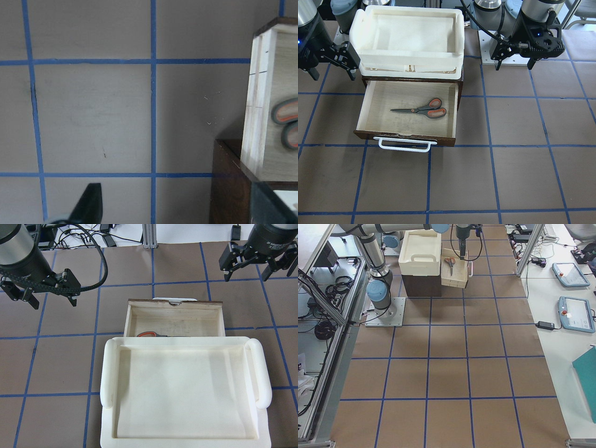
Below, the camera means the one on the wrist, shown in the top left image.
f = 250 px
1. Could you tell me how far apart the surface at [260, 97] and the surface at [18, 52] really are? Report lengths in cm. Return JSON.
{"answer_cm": 45.0}
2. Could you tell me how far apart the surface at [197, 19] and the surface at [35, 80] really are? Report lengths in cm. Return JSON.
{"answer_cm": 33.9}
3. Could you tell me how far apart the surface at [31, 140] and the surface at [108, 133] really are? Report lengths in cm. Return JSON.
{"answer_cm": 15.9}
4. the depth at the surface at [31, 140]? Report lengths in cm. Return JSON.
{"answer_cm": 51.6}
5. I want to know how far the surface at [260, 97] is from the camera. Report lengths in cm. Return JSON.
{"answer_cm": 35.1}
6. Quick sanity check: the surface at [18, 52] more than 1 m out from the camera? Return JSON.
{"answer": false}
